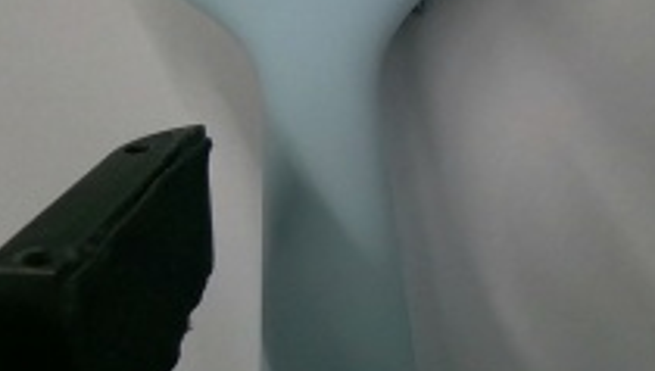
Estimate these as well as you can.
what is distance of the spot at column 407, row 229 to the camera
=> 0.137 meters
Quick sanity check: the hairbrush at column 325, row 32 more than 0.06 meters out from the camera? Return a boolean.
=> True
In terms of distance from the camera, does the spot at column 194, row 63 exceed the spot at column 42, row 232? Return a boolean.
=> True
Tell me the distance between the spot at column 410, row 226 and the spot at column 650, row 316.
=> 0.048 meters
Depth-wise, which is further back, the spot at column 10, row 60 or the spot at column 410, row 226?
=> The spot at column 10, row 60
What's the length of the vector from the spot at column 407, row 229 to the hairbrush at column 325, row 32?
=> 0.046 meters
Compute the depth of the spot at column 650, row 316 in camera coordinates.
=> 0.124 meters
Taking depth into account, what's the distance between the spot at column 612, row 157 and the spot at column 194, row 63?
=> 0.090 meters
